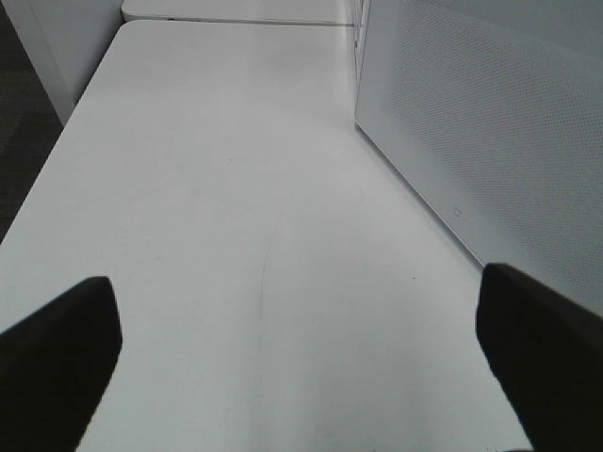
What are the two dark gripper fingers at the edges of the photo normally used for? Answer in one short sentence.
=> They are used to grasp and hold objects.
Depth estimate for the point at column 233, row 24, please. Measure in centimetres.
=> 70.5 cm
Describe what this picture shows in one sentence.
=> A mostly empty, smooth white surface with a grey, finely dotted panel rising along its right side, and the dark ends of a gripper showing at the lower left and right edges.
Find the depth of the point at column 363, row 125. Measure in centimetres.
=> 52.7 cm
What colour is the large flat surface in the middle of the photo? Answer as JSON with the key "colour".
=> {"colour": "white"}
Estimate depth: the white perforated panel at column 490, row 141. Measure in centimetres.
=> 35.1 cm
